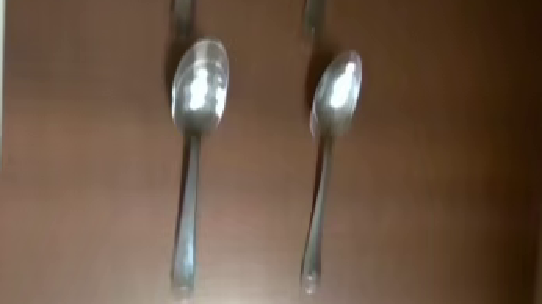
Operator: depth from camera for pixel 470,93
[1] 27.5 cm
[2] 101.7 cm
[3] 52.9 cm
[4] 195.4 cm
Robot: 3
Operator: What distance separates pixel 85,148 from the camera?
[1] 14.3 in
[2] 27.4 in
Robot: 1
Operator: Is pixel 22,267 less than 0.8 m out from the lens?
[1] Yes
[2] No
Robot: 1
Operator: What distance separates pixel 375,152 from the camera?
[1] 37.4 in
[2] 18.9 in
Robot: 2
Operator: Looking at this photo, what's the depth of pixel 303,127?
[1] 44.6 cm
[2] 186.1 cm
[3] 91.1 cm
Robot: 1
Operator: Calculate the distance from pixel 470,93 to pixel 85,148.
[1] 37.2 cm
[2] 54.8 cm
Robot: 1
